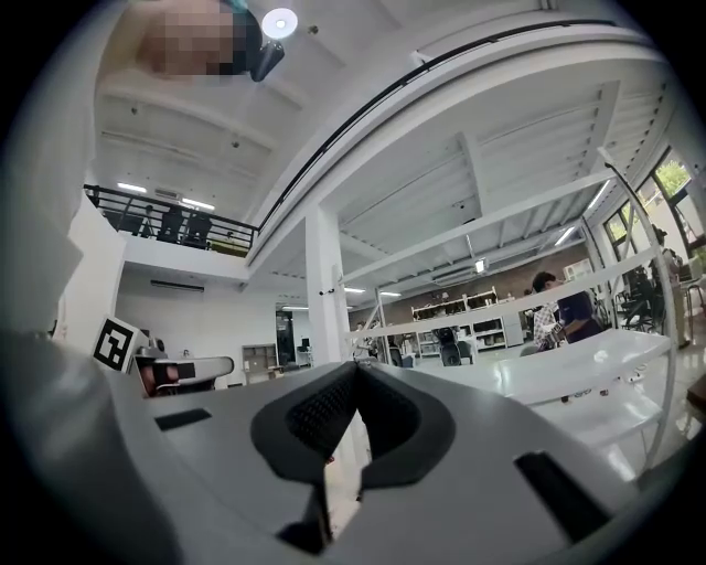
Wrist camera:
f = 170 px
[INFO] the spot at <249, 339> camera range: 3839 mm
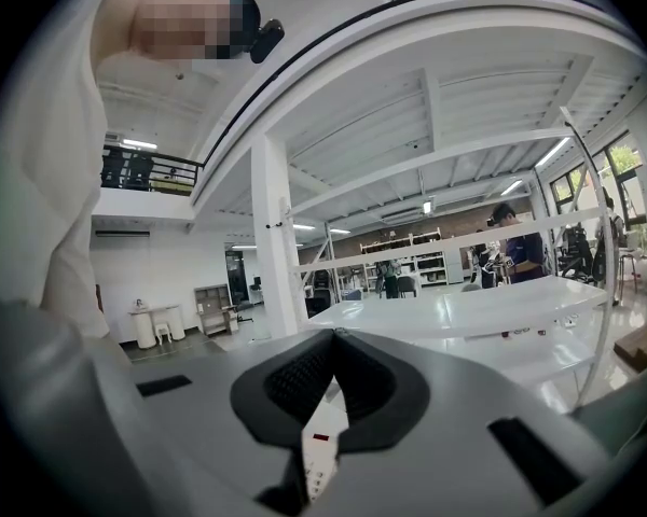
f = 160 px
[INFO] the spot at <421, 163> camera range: 638 mm
